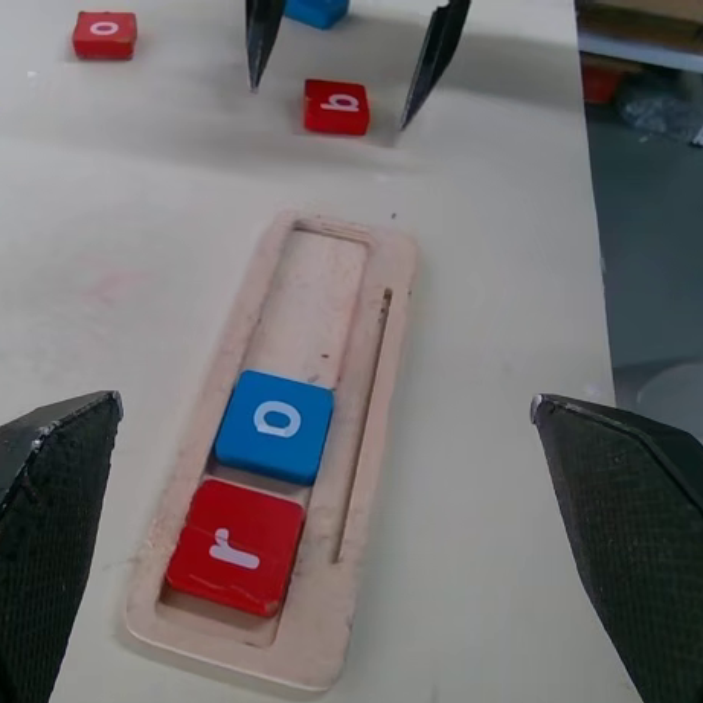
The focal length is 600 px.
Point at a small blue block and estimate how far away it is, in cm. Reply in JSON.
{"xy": [278, 418], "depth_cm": 18.2}
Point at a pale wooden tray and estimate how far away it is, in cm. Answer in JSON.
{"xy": [322, 304], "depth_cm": 21.4}
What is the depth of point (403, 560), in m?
0.167
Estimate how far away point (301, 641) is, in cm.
15.1
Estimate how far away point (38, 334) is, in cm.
20.2
